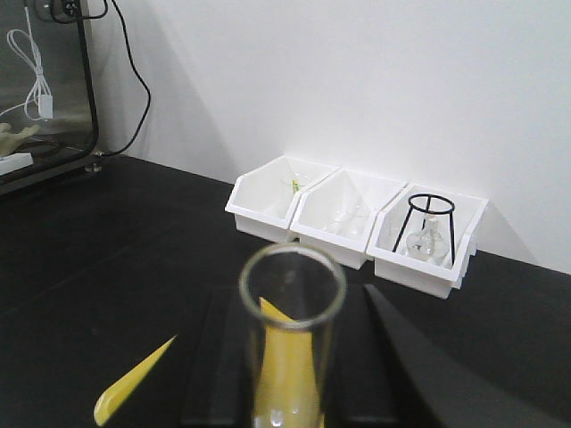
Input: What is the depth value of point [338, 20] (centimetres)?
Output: about 90.2 cm
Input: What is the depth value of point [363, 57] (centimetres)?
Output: about 90.0 cm
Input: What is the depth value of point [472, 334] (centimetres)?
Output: about 67.5 cm
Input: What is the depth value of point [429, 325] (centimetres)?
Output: about 69.3 cm
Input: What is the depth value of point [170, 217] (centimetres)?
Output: about 101.4 cm
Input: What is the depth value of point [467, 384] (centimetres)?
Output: about 7.3 cm
